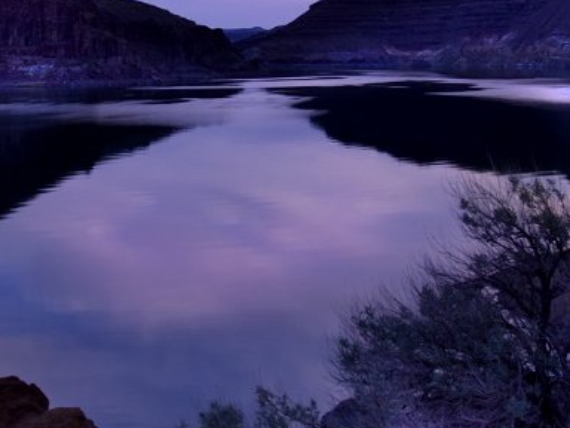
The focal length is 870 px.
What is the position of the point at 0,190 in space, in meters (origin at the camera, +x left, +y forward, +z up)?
(10.14, 30.49, 0.82)

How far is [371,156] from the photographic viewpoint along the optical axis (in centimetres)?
3894

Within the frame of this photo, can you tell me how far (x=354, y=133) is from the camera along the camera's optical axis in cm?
4871

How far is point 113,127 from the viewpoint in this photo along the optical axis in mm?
53916

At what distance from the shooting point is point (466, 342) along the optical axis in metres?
8.44

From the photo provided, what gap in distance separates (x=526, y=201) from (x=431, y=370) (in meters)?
1.92

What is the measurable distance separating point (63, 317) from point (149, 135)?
33.0m

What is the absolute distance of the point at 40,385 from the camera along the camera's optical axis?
1311cm

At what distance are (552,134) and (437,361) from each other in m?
37.6

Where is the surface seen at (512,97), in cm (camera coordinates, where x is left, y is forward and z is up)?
(-1826, 7157, 955)

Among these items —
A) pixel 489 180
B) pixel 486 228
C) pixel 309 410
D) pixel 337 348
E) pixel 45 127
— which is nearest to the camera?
pixel 309 410

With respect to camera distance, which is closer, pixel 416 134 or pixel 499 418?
pixel 499 418

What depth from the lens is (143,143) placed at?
4538 centimetres

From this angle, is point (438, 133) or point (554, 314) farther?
point (438, 133)

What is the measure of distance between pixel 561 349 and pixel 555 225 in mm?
1427

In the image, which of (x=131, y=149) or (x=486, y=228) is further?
(x=131, y=149)

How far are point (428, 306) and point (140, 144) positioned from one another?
37.1m

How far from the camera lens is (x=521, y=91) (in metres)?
80.2

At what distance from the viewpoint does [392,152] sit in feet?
132

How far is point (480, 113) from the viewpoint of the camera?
188 ft

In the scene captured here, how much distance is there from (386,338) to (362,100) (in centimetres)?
6621

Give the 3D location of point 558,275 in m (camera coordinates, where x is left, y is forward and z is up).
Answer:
(-2.87, 9.67, -0.62)

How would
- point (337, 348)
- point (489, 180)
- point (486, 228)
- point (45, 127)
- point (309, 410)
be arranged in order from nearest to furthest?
point (309, 410) < point (486, 228) < point (337, 348) < point (489, 180) < point (45, 127)
